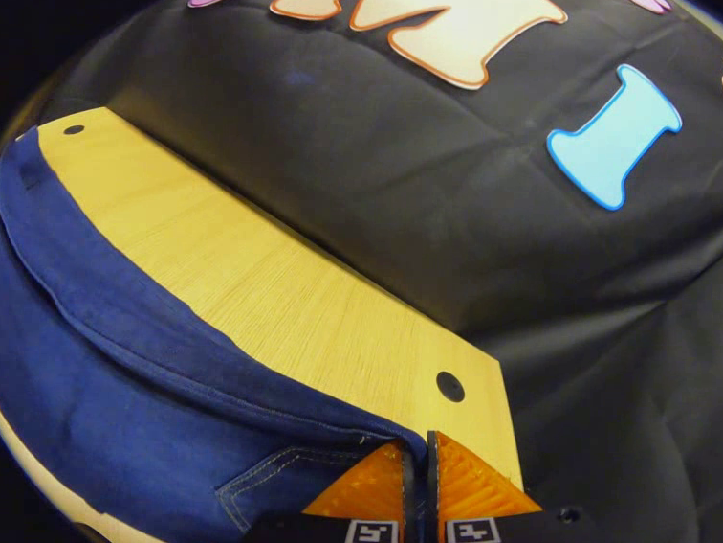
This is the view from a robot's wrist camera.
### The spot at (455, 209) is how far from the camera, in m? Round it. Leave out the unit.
0.36

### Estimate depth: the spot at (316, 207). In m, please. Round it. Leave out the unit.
0.40

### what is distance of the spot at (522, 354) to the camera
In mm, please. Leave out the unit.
578

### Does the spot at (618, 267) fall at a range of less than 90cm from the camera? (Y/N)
Y.

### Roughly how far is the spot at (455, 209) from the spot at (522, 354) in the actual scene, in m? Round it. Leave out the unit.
0.43

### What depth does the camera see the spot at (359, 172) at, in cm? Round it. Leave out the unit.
35

